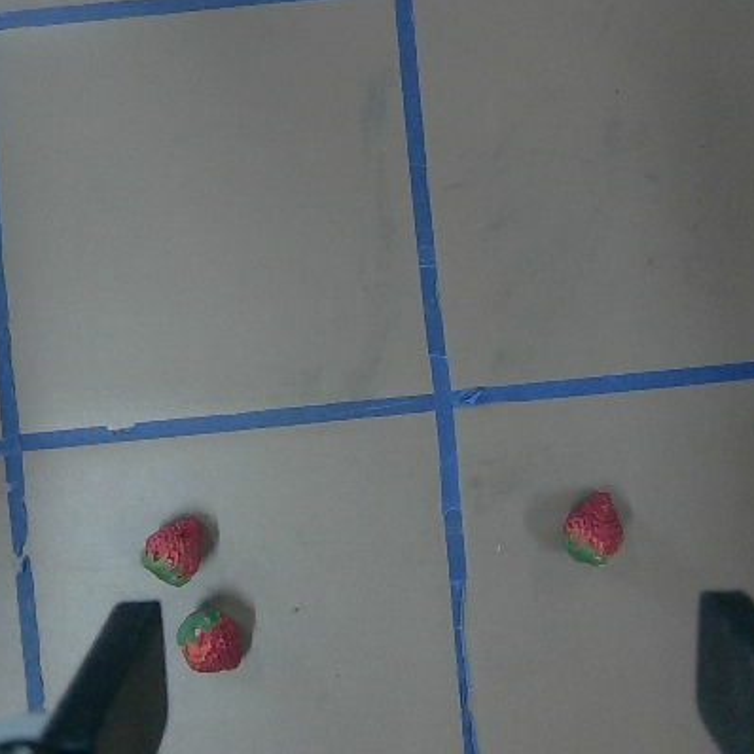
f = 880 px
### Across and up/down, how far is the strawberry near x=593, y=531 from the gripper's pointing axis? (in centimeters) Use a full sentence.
The in-plane displacement from the gripper axis to the strawberry near x=593, y=531 amounts to 10.9 centimeters right and 9.5 centimeters down.

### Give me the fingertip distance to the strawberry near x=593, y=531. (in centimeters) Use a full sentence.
From the fingertips, the distance to the strawberry near x=593, y=531 comes to 33.3 centimeters.

